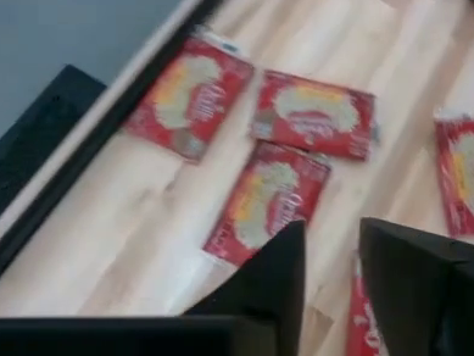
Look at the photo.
(1) If the robot shifts sideways to the camera's right, does it go toward or away from the red wrapper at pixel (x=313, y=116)?
Solution: Toward
(2) Where would you grab the red wrapper, its left or right side, to pull it in toward the middle of the image?
Solution: Left
